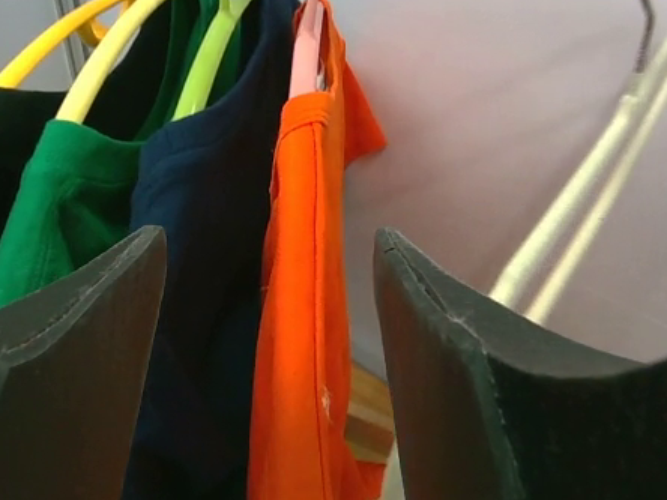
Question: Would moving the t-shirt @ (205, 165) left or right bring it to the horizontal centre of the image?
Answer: right

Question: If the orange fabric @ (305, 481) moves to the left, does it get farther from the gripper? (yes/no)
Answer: No.

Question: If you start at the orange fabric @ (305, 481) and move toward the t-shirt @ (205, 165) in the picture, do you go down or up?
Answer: up

